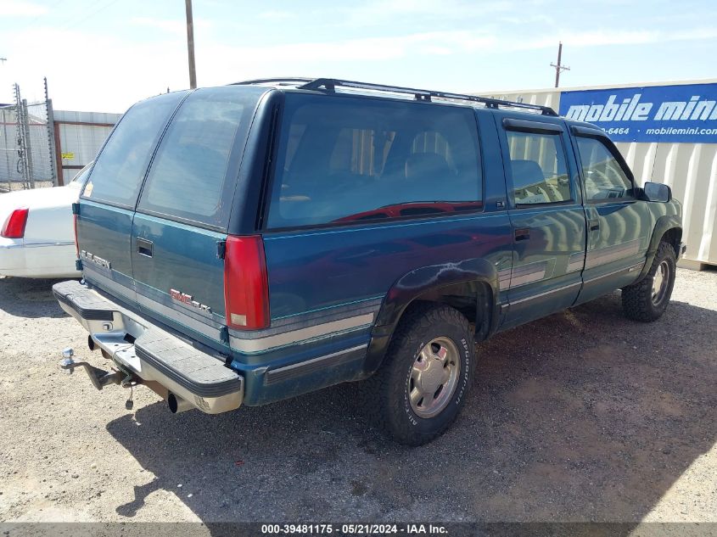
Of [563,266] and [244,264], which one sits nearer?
[244,264]

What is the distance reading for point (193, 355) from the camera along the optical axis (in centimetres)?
262

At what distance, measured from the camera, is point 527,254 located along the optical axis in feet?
12.2

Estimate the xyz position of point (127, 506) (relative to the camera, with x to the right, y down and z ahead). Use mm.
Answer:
(-1136, 1169, 2736)

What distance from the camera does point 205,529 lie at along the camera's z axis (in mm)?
2582

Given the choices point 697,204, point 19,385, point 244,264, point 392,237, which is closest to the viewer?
point 244,264

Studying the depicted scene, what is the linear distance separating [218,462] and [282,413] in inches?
24.8

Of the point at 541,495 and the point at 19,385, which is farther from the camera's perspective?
the point at 19,385

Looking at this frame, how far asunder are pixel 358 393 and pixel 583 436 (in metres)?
1.49

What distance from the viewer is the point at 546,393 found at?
4.09 metres

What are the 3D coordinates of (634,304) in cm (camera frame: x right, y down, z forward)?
(277, 36, 558)

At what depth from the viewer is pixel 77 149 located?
14086mm

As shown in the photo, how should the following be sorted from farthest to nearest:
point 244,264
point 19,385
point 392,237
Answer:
point 19,385 > point 392,237 > point 244,264

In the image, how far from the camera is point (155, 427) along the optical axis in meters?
3.47

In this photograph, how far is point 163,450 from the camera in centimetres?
322

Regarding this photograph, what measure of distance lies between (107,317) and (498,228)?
7.91 ft

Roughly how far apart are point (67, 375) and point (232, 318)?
246 centimetres

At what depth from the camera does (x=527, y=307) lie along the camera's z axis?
388 cm

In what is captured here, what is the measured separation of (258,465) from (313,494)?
1.35ft

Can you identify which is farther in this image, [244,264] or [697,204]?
[697,204]

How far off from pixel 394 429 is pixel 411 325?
60cm

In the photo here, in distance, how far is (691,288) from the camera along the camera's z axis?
289 inches

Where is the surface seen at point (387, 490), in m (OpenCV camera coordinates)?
(0.15, 1.16, 2.89)
